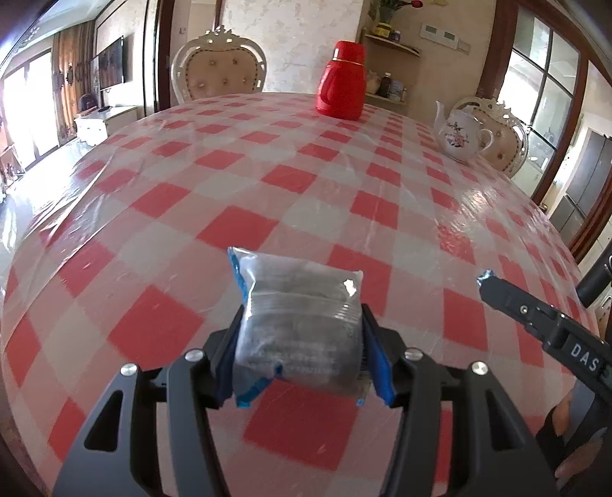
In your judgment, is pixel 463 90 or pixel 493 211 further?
pixel 463 90

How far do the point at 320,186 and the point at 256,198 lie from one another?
81 mm

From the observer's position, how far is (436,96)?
1.042 metres

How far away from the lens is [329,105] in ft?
1.770

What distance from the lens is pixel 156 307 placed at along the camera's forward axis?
137mm

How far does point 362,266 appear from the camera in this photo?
0.638 feet

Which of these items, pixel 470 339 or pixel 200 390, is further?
pixel 470 339

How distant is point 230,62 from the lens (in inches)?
34.61

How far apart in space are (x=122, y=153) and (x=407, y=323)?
1.572 feet

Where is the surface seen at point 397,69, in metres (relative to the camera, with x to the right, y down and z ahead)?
(0.557, -1.099, 1.016)

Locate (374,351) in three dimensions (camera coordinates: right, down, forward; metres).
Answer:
(0.028, 0.040, 0.085)

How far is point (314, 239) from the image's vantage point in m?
0.209

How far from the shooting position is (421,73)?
38.94 inches

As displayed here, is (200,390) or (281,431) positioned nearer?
(200,390)

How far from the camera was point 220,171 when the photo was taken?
0.889 ft

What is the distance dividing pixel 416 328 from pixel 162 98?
278.1 centimetres

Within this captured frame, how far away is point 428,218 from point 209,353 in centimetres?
28.6
